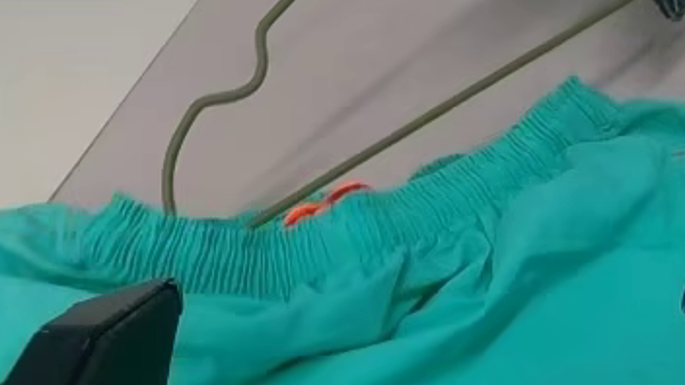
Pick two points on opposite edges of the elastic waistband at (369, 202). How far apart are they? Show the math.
Real size ≈ 18.8 cm
Edges: (97, 273), (566, 152)
Size in the image = sqrt((566 - 97)^2 + (273 - 152)^2) = 484 px
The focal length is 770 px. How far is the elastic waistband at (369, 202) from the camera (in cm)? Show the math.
Depth = focal length * real size / size in the image = 770 * 18.8 / 484 = 29.9 cm
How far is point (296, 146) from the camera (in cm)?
36.1
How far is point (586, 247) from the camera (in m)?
0.28
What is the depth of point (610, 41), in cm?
36.5
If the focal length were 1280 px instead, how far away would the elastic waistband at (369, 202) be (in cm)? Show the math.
Depth = focal length * real size / size in the image = 1280 * 18.8 / 484 = 49.7 cm
